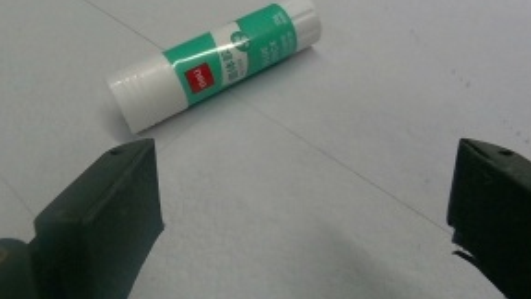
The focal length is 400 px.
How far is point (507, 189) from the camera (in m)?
0.077
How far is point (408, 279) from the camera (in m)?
0.134
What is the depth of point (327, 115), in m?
0.175
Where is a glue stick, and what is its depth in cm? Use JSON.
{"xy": [161, 85], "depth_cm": 16.2}
